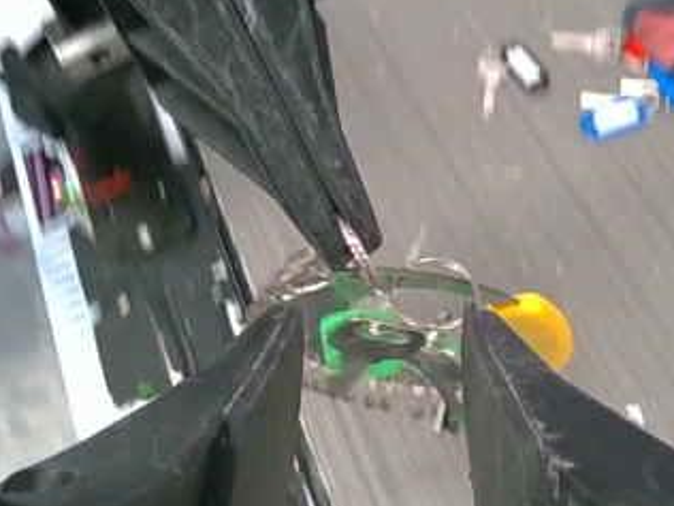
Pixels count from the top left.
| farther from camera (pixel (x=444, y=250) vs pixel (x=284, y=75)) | pixel (x=444, y=250) |
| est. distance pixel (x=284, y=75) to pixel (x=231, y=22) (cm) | 1.6 |
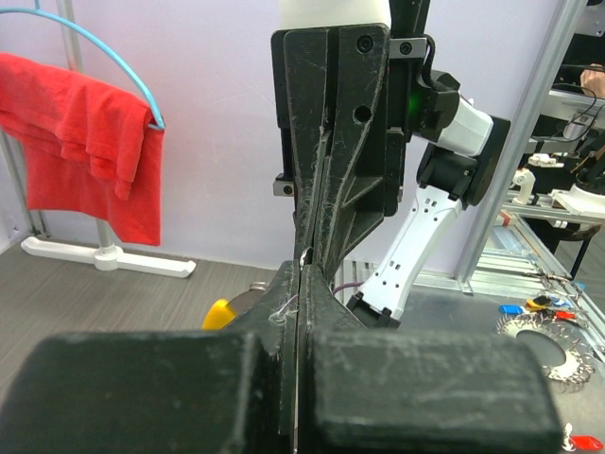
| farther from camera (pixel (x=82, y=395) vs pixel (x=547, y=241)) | pixel (x=547, y=241) |
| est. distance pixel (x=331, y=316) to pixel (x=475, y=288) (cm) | 84.4 |
